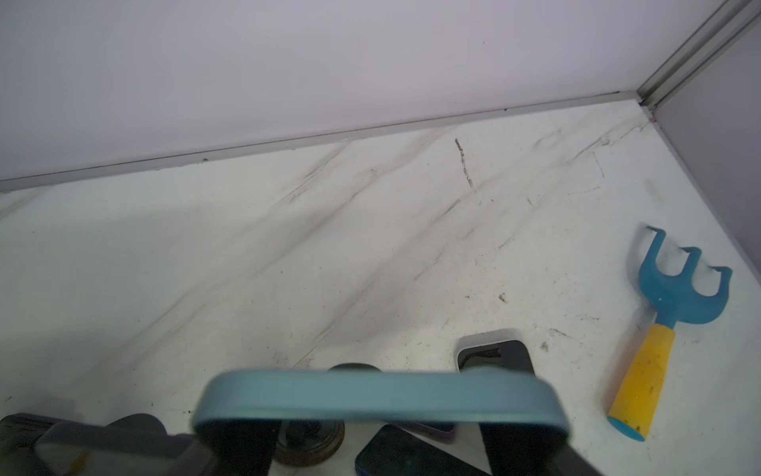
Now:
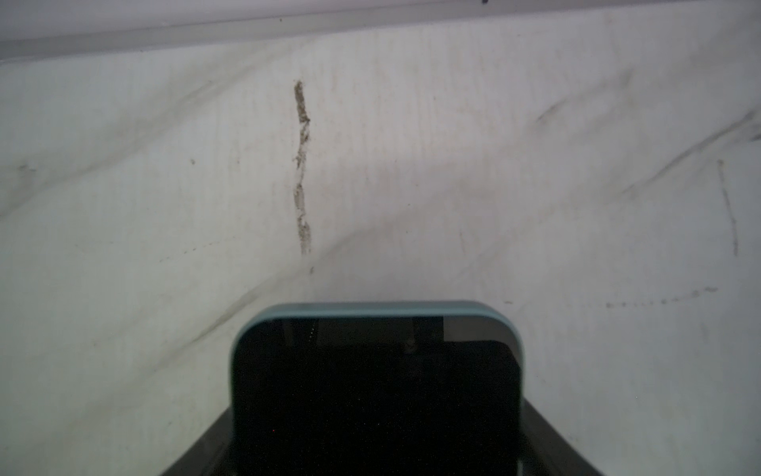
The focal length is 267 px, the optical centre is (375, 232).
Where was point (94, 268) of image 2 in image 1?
[405, 197]
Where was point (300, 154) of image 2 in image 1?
[462, 159]
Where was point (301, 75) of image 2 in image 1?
[456, 137]
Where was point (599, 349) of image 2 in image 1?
[568, 206]
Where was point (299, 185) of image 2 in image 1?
[464, 168]
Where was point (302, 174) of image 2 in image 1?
[464, 165]
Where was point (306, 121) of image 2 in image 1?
[461, 150]
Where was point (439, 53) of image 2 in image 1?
[498, 127]
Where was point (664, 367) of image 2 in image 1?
[588, 209]
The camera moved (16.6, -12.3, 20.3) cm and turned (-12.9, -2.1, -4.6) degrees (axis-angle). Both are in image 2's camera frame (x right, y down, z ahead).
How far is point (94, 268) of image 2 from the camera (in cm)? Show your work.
Match in image 1: (405, 197)
Lens distortion: small
Corrected for the turn = (405, 197) rotated by (12.9, 2.1, 4.6) degrees = (422, 136)
Shift in x = 422 - 94 = 328 px
Pixels from centre = 422 - 375 = 47 px
Depth = (focal length * move right - pixels from centre * move ahead) / shift = (267 * 16.6 - 47 * 20.3) / 328 = (4432.2 - 954.1) / 328 = 3478.1 / 328 = 10.6 cm
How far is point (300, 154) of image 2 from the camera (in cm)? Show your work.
Match in image 1: (462, 159)
Lens distortion: small
Corrected for the turn = (462, 159) rotated by (12.9, 2.1, 4.6) degrees = (490, 96)
Shift in x = 490 - 300 = 190 px
Pixels from centre = 490 - 375 = 115 px
Depth = (focal length * move right - pixels from centre * move ahead) / shift = (267 * 16.6 - 115 * 20.3) / 190 = (4432.2 - 2334.5) / 190 = 2097.7 / 190 = 11.0 cm
